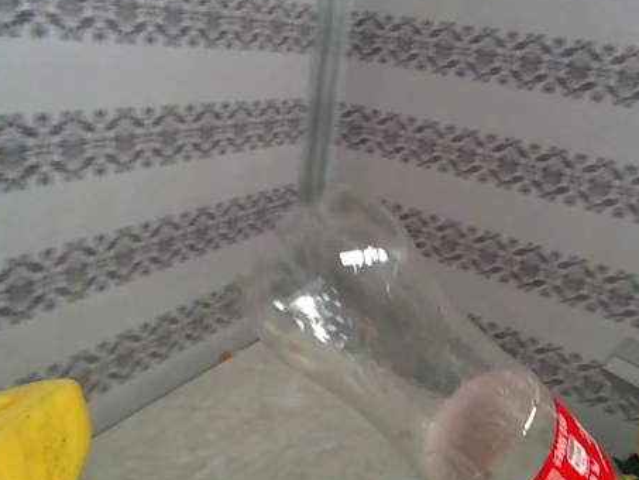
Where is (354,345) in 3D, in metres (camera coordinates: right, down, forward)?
(0.012, 0.035, 0.187)

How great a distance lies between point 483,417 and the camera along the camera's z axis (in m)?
0.20

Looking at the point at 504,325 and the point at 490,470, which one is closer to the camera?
the point at 490,470

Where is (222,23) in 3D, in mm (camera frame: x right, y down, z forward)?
(-115, -258, 655)

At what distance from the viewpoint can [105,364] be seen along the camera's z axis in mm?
674

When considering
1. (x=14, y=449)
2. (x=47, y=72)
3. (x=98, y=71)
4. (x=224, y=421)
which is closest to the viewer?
(x=14, y=449)

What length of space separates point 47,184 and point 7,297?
113 mm

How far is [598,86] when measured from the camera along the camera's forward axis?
2.084 feet

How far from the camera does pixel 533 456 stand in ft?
0.63

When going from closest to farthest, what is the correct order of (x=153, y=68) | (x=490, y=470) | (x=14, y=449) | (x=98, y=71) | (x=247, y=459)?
1. (x=14, y=449)
2. (x=490, y=470)
3. (x=98, y=71)
4. (x=153, y=68)
5. (x=247, y=459)

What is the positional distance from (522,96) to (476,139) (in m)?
0.08

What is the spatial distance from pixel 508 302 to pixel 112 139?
0.55 metres

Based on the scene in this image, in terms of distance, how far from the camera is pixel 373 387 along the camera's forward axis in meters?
0.19

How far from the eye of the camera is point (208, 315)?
0.80 meters

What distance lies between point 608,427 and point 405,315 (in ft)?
2.29

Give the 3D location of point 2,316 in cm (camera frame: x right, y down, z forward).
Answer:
(-30.0, 7.2, 54.9)

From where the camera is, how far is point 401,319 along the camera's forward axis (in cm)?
18.6

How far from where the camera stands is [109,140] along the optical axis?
22.96 inches

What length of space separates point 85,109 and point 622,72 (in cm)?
59.3

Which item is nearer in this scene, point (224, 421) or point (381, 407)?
point (381, 407)

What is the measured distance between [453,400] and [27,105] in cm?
46.7

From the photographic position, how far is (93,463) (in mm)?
629

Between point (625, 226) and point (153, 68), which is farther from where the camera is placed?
point (625, 226)
